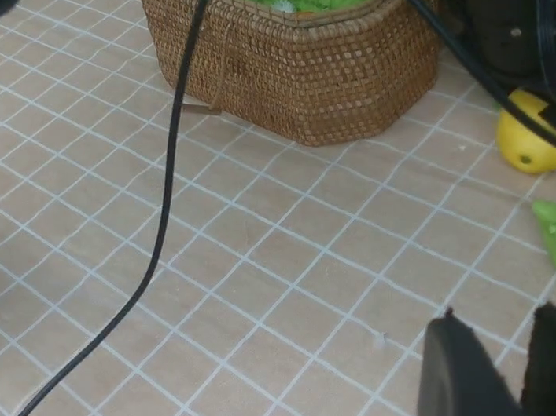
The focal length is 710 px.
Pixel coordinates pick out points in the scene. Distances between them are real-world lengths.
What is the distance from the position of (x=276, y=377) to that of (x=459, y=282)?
0.472 feet

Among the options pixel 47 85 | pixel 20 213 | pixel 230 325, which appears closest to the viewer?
pixel 230 325

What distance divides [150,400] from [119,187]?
21.9 centimetres

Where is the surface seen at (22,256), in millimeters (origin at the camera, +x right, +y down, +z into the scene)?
(-217, 41, 592)

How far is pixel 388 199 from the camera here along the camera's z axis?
1.872 ft

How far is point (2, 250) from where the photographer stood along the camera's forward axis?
60.0 cm

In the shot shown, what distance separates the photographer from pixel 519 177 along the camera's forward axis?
0.56 meters

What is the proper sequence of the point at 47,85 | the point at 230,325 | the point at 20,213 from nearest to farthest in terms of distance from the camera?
the point at 230,325
the point at 20,213
the point at 47,85

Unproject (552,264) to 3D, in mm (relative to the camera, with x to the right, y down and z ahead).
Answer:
(186, 39, 507)

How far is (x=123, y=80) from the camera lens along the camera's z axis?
0.75m

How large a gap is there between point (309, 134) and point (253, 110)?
0.06 meters

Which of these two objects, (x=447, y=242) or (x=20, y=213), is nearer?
(x=447, y=242)

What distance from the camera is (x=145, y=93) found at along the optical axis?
0.72 m

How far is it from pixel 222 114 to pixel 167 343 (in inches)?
9.95

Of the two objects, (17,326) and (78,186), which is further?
(78,186)

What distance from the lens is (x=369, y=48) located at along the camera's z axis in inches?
21.54

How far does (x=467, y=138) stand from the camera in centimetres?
60.3

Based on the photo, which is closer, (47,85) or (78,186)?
(78,186)

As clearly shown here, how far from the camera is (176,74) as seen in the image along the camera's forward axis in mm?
694

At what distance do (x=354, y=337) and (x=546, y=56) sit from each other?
0.700 feet

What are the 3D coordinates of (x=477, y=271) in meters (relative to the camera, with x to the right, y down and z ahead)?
(0.138, 0.045, 0.512)

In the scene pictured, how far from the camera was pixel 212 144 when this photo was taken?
650mm

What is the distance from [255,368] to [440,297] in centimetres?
13.6
